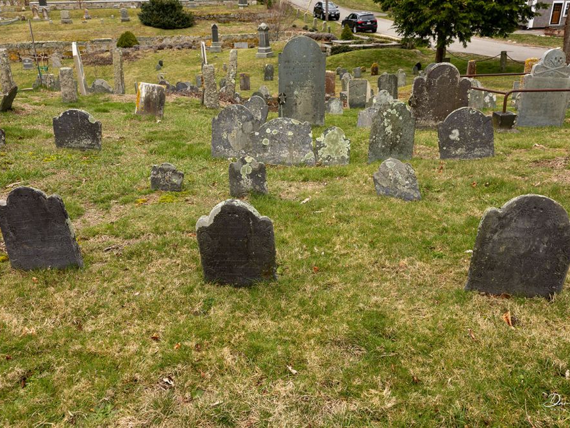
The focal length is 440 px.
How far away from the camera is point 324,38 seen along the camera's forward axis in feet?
121

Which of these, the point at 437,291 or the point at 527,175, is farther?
the point at 527,175

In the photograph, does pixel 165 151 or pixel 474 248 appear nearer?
pixel 474 248

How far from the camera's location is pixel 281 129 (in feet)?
30.9

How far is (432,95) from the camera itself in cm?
1234

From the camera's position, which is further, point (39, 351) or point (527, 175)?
point (527, 175)

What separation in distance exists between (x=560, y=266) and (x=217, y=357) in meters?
3.43

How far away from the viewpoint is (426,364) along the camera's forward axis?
11.9 feet

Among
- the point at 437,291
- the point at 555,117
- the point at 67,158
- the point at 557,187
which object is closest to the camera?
the point at 437,291

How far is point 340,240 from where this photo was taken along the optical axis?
5.83 meters

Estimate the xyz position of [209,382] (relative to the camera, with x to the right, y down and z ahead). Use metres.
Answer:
(-0.60, 1.36, 3.55)

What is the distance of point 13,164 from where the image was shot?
8898 millimetres

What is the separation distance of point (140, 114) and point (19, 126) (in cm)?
332

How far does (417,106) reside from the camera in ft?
41.2

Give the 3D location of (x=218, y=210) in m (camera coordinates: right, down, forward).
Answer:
(-0.68, -0.04, 4.53)

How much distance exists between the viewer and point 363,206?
6893 mm

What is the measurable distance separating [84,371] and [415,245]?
13.2ft

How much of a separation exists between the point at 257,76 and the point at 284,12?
75.3ft

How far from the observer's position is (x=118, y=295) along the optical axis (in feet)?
15.4

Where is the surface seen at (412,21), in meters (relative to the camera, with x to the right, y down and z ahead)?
(7.32, -11.03, 25.07)

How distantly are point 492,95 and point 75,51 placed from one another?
54.9 ft

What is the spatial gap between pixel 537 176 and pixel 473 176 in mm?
1123

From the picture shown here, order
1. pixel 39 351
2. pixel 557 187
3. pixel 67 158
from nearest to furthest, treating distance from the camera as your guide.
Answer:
pixel 39 351
pixel 557 187
pixel 67 158
